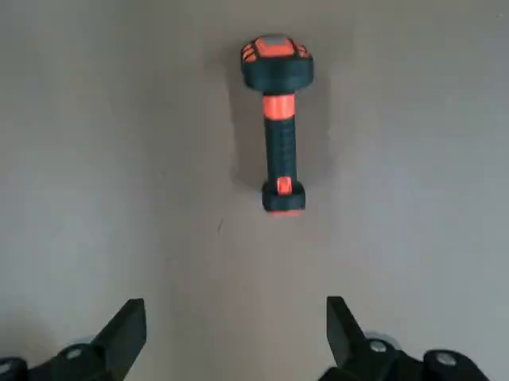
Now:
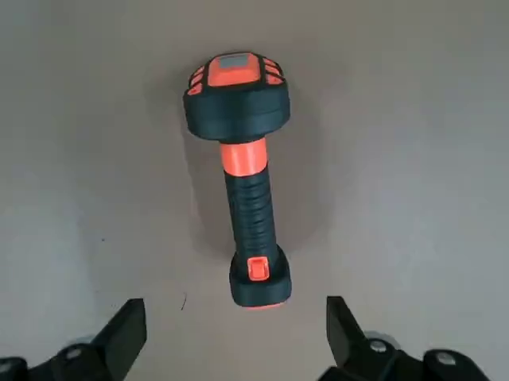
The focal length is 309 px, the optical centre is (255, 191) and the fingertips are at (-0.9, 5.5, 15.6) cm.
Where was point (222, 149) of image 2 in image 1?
[264, 99]
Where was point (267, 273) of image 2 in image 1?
[290, 189]
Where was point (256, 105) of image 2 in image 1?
[291, 70]
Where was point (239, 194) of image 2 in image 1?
[274, 133]
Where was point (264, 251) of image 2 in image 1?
[289, 173]
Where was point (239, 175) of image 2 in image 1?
[275, 119]
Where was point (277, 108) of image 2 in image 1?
[306, 73]
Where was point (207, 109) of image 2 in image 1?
[259, 70]
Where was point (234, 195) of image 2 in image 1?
[270, 133]
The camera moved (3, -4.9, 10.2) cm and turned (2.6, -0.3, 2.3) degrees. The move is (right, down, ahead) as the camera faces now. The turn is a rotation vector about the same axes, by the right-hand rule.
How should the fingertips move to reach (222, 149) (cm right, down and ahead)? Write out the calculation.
In image 1: (264, 99)
Lens distortion: small
Without the rotation = (264, 99) rotated by (-2.6, 0.3, -2.3) degrees = (262, 114)
Parallax in x = 262 − 222 = 40 px
Pixels from centre = 262 − 255 = 7 px
Depth = (focal length × move right − pixels from centre × move ahead) / parallax = (309 × 3 − 7 × 10.2) / 40 = (927 − 71.4) / 40 = 855.6 / 40 = 21.4 cm
Right of the camera = (x − centre x) × depth / focal length = (222 − 255) × 21.4 / 309 = -2.3 cm
Down from the camera = (y − centre y) × depth / focal length = (149 − 191) × 21.4 / 309 = -2.9 cm
Offset = (right, down, depth) − fingertips = (-2.3, -2.9, 21.4) − (-0.9, 5.5, 15.6) = (-1.4, -8.4, 5.8) cm
Between the fingers? no
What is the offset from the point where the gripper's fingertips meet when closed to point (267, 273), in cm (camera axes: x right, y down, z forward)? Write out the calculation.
In image 1: (290, 189)
Lens distortion: small
Without the rotation = (290, 189) rotated by (-2.6, 0.3, -2.3) degrees = (292, 202)
Parallax in y = 202 − 273 = -71 px
Pixels from centre = 202 − 191 = 11 px
Depth = (focal length × move down − pixels from centre × move ahead) / parallax = (309 × (-4.9) − 11 × 10.2) / (-71) = (-1514.1 − 112.2) / (-71) = -1626.3 / (-71) = 22.9 cm
Right of the camera = (x − centre x) × depth / focal length = (267 − 255) × 22.9 / 309 = 0.9 cm
Down from the camera = (y − centre y) × depth / focal length = (273 − 191) × 22.9 / 309 = 6.1 cm
Offset = (right, down, depth) − fingertips = (0.9, 6.1, 22.9) − (-0.9, 5.5, 15.6) = (1.8, 0.6, 7.3) cm
Between the fingers? no
